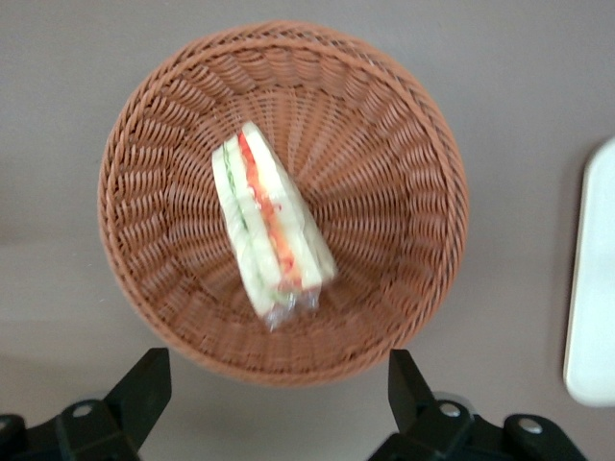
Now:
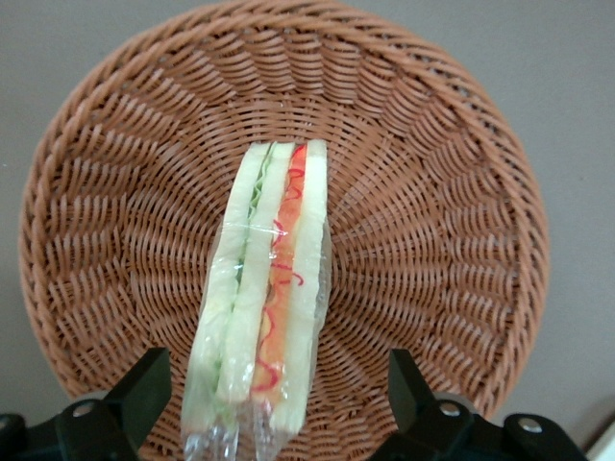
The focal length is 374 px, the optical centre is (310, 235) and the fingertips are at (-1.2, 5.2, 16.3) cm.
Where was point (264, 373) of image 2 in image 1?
[284, 264]
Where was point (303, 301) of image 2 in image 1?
[286, 216]
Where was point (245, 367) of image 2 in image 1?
[271, 262]
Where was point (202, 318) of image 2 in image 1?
[237, 258]
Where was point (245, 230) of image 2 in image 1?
[235, 201]
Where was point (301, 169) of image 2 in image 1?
[247, 147]
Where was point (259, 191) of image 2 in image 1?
[231, 175]
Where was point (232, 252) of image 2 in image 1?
[234, 216]
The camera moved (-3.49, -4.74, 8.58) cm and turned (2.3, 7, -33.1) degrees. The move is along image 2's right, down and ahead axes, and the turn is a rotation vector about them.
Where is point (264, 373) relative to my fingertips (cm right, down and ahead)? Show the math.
Same point in image 1: (284, 264)
Lens distortion: small
With the camera's turn undone = (284, 264) rotated by (-2.3, -7, 33.1) degrees = (224, 247)
Parallax in y = 247 - 373 = -126 px
Pixels from centre = 247 - 235 = 12 px
Depth = (focal length * move down - pixels from centre * move ahead) / parallax = (374 * (-4.74) - 12 * 8.58) / (-126) = (-1772.76 - 102.96) / (-126) = -1875.72 / (-126) = 14.9 cm
Right of the camera = (x - centre x) * depth / focal length = (264 - 310) * 14.9 / 374 = -1.8 cm
Down from the camera = (y - centre y) * depth / focal length = (373 - 235) * 14.9 / 374 = 5.5 cm
From the fingertips = (right, down, depth) - fingertips = (-1.8, 5.5, 14.9) - (-1.2, 5.2, 16.3) = (-0.6, 0.3, -1.4) cm
Is that point where the fingertips would close? yes
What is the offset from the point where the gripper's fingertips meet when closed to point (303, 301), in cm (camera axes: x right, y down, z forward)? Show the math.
Same point in image 1: (286, 216)
Lens distortion: small
With the camera's turn undone = (286, 216) rotated by (-2.3, -7, 33.1) degrees = (252, 207)
Parallax in y = 207 - 301 = -94 px
Pixels from centre = 207 - 235 = -28 px
Depth = (focal length * move down - pixels from centre * move ahead) / parallax = (374 * (-4.74) - (-28) * 8.58) / (-94) = (-1772.76 - (-240.24)) / (-94) = -1532.52 / (-94) = 16.3 cm
Right of the camera = (x - centre x) * depth / focal length = (303 - 310) * 16.3 / 374 = -0.3 cm
Down from the camera = (y - centre y) * depth / focal length = (301 - 235) * 16.3 / 374 = 2.9 cm
From the fingertips = (right, down, depth) - fingertips = (-0.3, 2.9, 16.3) - (-1.2, 5.2, 16.3) = (0.9, -2.3, 0.0) cm
Is that point where the fingertips would close? no
